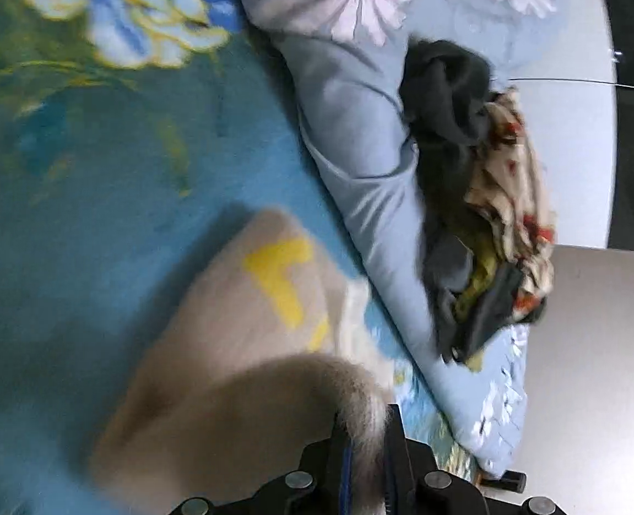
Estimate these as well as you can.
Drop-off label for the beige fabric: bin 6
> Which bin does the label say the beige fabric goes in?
The label says it goes in bin 6.
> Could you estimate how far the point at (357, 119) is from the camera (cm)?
Somewhere near 26.2 cm.
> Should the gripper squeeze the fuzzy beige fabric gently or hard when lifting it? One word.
Gently
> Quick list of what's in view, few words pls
Beige fuzzy fabric, blue floral bedding, pile of dark and patterned cloth, black gripper
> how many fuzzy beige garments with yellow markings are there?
There is one fuzzy beige garment with yellow markings.
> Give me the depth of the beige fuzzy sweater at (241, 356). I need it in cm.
18.4 cm.
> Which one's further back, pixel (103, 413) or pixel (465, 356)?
Farther: pixel (465, 356)
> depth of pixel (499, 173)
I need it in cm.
That's 32.1 cm.
